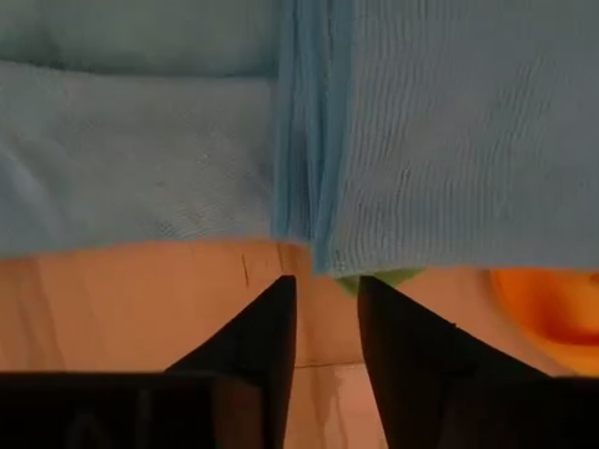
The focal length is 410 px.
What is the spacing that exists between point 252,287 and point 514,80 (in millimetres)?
128

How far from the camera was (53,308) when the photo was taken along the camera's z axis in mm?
179

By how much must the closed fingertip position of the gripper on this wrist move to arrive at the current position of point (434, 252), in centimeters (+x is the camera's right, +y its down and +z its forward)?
(3.4, -1.1, 1.9)

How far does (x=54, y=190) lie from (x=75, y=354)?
80 mm

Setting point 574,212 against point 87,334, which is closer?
point 574,212

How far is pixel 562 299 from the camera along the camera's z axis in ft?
0.545

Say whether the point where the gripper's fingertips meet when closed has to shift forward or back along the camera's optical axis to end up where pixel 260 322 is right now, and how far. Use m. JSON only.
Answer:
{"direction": "back", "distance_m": 0.034}

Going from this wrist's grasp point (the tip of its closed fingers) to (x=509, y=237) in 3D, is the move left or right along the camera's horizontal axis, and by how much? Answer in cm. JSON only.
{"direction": "right", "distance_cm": 5.6}

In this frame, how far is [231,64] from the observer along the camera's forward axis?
123mm

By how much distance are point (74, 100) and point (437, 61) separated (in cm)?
11.0

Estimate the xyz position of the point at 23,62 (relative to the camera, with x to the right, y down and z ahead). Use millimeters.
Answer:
(-90, -53, 131)

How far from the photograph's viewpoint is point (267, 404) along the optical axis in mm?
64

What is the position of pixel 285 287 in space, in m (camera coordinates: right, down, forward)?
(-0.003, 0.015, 0.096)

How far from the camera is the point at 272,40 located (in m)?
0.119

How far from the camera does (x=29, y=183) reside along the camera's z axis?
0.151 metres

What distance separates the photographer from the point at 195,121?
0.127 metres

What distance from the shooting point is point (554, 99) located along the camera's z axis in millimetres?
114

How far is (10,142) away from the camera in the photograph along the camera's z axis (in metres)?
0.139

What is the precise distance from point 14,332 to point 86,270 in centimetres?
4.6

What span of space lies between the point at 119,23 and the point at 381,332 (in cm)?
11.7

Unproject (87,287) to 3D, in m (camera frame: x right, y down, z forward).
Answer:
(-0.094, 0.028, 0.178)

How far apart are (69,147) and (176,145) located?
0.125 ft

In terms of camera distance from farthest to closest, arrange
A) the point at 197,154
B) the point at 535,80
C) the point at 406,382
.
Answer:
the point at 197,154, the point at 535,80, the point at 406,382

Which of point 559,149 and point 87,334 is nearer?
point 559,149

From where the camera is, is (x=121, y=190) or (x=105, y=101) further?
(x=121, y=190)

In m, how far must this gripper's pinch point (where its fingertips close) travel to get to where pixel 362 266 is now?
0.027

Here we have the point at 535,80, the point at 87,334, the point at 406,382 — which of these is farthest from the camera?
the point at 87,334
